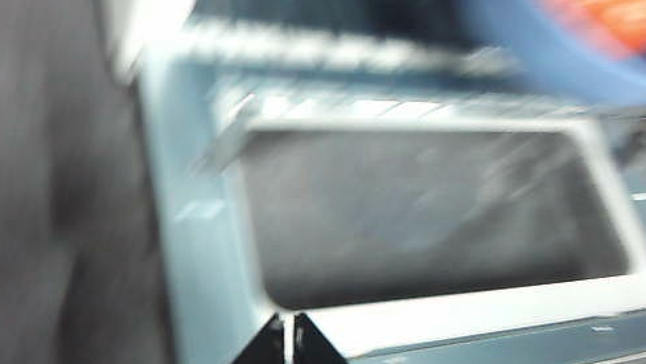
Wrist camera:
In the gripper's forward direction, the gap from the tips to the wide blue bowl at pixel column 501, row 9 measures 172 mm.
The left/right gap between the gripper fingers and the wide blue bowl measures 92 mm to the right.
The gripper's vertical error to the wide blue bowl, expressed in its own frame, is 52 mm up.
